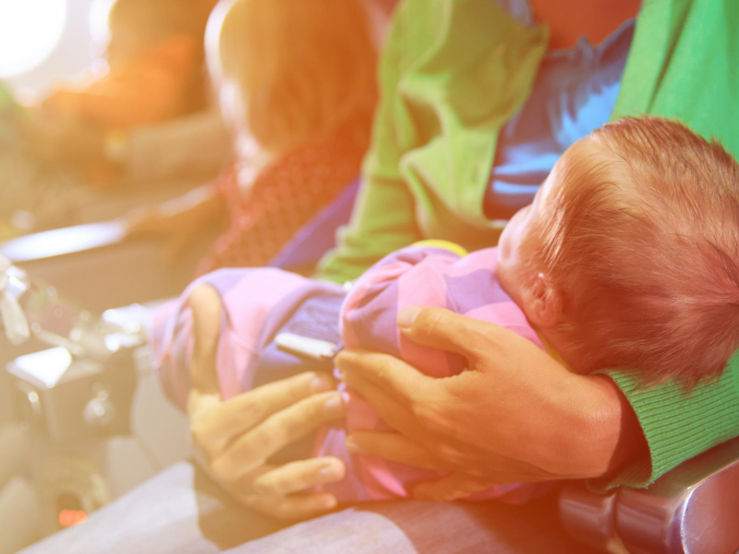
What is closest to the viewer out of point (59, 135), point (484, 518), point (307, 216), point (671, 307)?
point (671, 307)

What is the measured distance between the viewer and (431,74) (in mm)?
792

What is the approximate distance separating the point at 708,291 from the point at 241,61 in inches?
23.0

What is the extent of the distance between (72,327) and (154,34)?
3.92 ft

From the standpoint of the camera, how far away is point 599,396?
52cm

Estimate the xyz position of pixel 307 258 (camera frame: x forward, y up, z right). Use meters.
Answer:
(0.92, 0.02, -0.07)

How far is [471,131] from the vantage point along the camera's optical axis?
28.3 inches

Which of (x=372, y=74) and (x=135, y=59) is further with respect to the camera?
(x=135, y=59)

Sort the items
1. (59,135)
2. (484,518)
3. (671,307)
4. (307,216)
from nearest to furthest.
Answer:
1. (671,307)
2. (484,518)
3. (307,216)
4. (59,135)

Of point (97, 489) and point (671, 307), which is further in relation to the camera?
point (97, 489)

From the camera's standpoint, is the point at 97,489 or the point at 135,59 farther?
the point at 135,59

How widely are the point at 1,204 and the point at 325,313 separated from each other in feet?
3.06

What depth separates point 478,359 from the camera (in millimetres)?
526

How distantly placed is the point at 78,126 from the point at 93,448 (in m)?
1.09

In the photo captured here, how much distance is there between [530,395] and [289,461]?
0.22 m

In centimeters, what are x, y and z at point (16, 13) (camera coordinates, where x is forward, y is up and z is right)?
(259, 77, -102)

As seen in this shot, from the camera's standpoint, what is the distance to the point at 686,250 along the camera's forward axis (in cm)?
47

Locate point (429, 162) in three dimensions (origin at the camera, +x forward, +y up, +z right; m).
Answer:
(0.75, 0.10, 0.05)

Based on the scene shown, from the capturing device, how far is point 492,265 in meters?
0.59

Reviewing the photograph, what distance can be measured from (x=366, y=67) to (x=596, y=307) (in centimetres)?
58

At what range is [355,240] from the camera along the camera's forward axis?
0.86m

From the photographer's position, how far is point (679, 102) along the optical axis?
57 centimetres

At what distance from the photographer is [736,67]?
1.89ft
